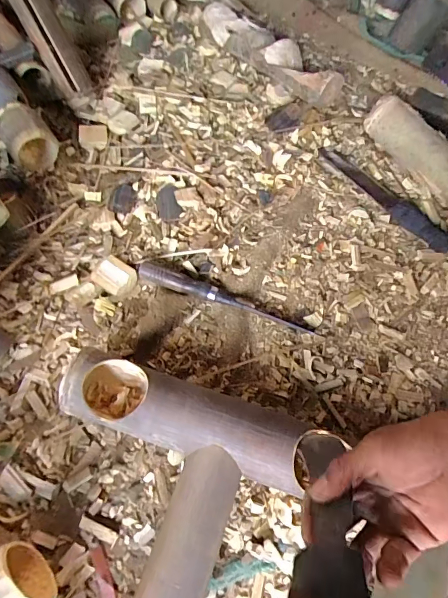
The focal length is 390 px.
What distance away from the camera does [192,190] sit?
585 mm

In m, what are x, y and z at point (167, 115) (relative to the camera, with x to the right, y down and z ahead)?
(-0.096, -0.309, 0.655)

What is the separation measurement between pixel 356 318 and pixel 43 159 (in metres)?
0.526

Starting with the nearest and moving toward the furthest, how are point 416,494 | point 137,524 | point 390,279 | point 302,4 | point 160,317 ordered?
point 416,494
point 137,524
point 160,317
point 390,279
point 302,4

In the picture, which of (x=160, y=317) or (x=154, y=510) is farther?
(x=160, y=317)

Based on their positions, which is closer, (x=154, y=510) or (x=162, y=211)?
(x=154, y=510)

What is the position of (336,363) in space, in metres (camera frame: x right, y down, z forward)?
(0.142, 0.082, 0.490)

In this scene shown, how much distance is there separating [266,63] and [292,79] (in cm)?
6.5

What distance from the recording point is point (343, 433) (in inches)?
18.02

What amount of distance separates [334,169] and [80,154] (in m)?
0.406

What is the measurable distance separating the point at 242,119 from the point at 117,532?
0.613m

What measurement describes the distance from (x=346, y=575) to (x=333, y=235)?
0.435 meters

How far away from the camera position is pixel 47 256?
55.0 cm

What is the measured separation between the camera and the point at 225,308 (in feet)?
1.713

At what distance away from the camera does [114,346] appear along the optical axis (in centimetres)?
50.5

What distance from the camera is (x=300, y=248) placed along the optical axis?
562 mm

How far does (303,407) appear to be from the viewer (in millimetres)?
468

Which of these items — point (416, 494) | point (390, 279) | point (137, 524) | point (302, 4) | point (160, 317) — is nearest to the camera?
point (416, 494)

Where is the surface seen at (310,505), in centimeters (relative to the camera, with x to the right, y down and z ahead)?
(7.0, 16.6, 31.3)

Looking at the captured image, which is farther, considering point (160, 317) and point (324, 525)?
point (160, 317)

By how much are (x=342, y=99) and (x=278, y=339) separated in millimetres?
476

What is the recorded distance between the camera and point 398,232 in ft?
1.897

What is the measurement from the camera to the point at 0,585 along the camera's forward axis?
29.0 cm
